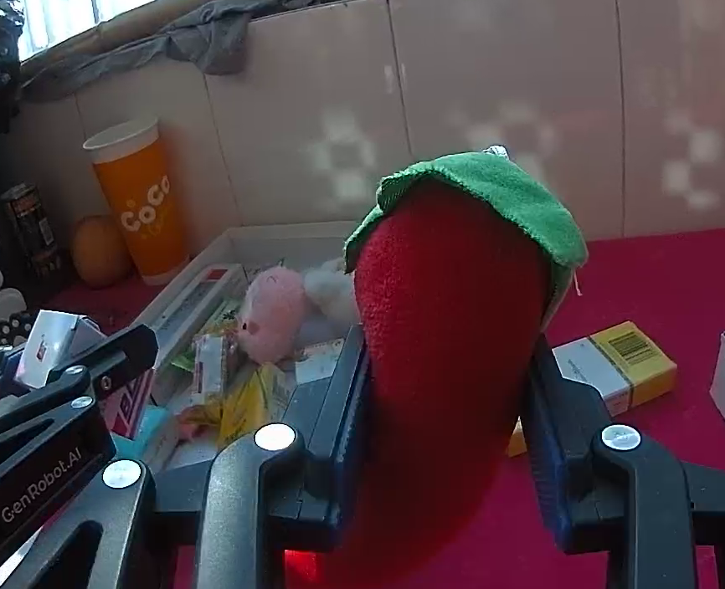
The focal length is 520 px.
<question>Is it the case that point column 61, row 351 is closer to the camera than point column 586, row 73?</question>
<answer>Yes.</answer>
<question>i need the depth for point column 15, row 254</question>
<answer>Relative to the camera, point column 15, row 254 sits at a depth of 51.9cm.</answer>
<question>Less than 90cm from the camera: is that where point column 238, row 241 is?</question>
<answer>Yes.</answer>
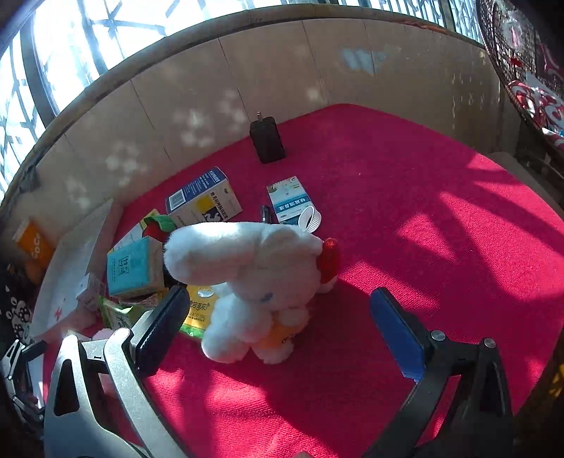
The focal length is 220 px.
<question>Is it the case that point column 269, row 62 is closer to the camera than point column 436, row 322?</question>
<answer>No.</answer>
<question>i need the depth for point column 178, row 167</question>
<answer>Relative to the camera, point column 178, row 167 sits at a depth of 44.1cm.</answer>
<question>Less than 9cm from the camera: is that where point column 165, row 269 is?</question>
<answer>No.</answer>
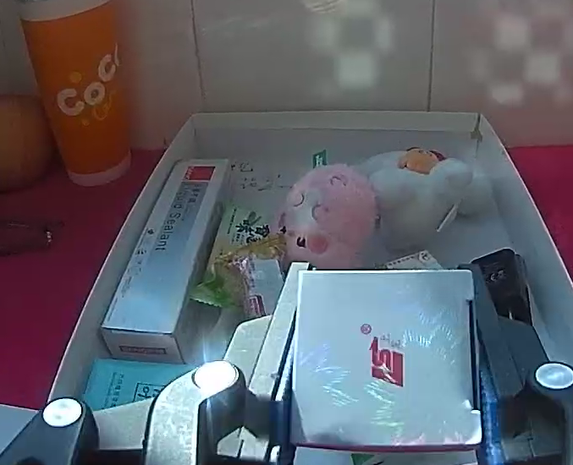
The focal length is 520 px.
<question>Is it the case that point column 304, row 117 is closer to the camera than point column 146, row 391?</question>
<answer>No.</answer>
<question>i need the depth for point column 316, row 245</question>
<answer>Relative to the camera, point column 316, row 245 sits at a depth of 29.1cm.</answer>
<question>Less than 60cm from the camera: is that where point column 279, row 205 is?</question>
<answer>Yes.</answer>
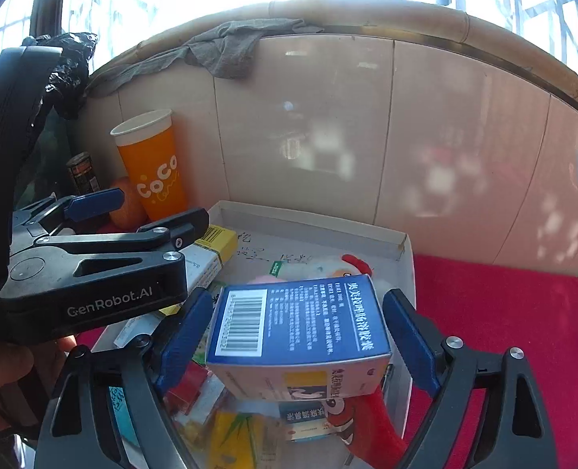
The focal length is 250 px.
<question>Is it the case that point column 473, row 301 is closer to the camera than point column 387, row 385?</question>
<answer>No.</answer>
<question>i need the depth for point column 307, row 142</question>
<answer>Relative to the camera, point column 307, row 142 sits at a depth of 25.9cm.</answer>
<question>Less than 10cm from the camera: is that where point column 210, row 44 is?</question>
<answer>No.</answer>
